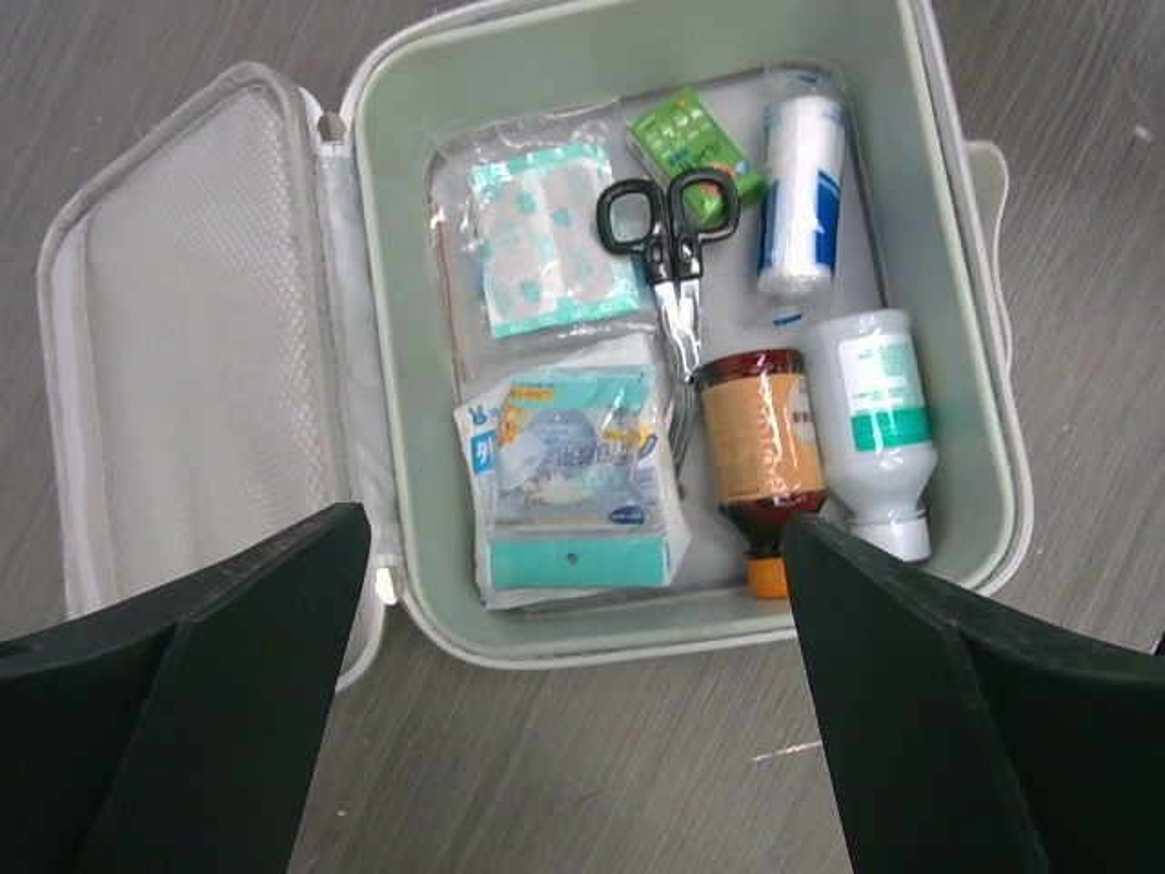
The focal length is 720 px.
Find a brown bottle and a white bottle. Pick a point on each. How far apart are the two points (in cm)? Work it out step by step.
Brown bottle: at (754, 392), depth ≈ 28.6 cm
White bottle: at (880, 456), depth ≈ 27.6 cm
Difference in the image plane ≈ 5.3 cm
Depth difference = 28.6 - 27.6 = 1.0 cm
Straight-line distance = √(difference in the image plane² + depth difference²) = √(5.3² + 1.0²) = 5.4 cm
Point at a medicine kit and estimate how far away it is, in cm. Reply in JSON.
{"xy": [248, 283], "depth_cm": 28.2}
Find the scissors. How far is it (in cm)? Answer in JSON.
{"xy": [668, 250], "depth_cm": 31.5}
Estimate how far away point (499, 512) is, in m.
0.311
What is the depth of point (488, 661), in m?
0.255
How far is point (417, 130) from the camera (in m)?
0.328
